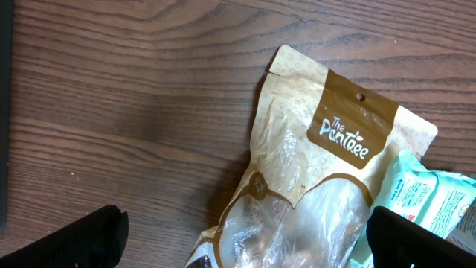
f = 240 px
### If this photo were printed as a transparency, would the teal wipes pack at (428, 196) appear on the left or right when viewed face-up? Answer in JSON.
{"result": "right"}

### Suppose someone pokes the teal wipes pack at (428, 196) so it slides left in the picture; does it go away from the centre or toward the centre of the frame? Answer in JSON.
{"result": "toward the centre"}

